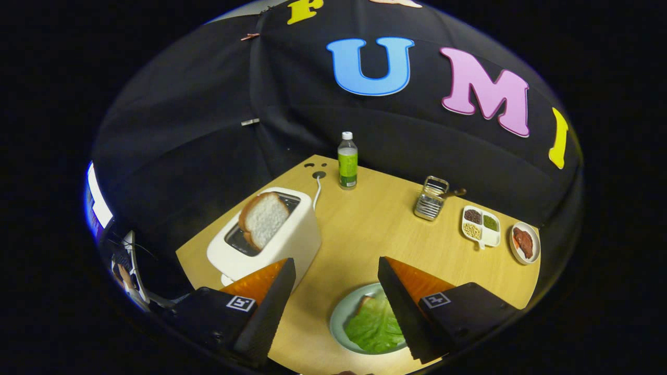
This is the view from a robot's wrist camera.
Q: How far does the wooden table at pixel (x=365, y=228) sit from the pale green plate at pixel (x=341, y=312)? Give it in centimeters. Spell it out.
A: twenty-six centimetres
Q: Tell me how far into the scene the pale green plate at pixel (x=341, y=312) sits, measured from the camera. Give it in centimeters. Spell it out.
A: twenty-four centimetres
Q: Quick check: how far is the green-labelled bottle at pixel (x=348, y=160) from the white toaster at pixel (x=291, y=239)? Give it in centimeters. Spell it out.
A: thirty-five centimetres
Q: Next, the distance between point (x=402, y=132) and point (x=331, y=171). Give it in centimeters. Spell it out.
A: thirty-four centimetres
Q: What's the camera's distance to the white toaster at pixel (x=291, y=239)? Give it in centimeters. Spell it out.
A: twenty-five centimetres
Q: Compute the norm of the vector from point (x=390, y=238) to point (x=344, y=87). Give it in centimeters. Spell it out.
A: sixty-three centimetres
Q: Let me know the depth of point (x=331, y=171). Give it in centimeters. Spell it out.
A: seventy centimetres
